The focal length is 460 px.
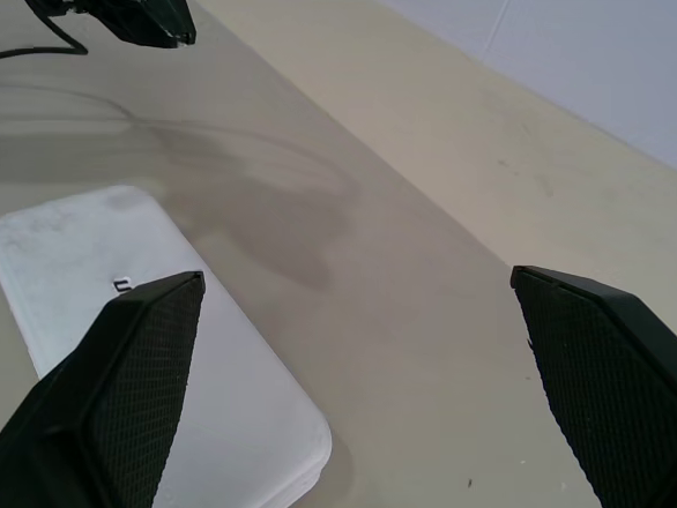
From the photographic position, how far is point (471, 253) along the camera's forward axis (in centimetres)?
35.3

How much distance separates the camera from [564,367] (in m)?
0.08

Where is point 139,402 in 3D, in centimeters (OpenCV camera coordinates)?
(-3.0, 2.2, 6.7)

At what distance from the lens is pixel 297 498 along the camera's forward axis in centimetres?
18.2

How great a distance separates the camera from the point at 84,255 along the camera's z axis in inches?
8.86

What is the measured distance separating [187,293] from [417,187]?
336mm

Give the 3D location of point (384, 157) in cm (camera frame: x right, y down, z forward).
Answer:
(4.2, -9.1, 42.9)

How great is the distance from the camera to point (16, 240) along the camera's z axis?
22.1 cm

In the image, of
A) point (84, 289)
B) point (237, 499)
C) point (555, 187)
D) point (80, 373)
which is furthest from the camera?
point (555, 187)

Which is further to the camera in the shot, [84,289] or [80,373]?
[84,289]

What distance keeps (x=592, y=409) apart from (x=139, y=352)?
7.3 centimetres

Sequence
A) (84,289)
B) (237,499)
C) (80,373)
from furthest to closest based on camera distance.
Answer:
1. (84,289)
2. (237,499)
3. (80,373)

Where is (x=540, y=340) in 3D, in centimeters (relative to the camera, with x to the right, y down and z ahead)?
(4.0, 1.7, 9.2)

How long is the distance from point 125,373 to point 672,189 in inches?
24.91

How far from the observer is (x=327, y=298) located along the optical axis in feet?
0.91

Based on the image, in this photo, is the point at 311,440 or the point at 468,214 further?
the point at 468,214

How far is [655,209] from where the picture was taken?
49.2 cm

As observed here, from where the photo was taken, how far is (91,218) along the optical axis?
0.801 ft

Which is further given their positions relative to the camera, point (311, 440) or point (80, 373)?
point (311, 440)

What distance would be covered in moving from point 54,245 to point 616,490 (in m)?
0.25

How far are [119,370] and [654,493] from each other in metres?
0.07

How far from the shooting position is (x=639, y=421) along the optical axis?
0.215ft
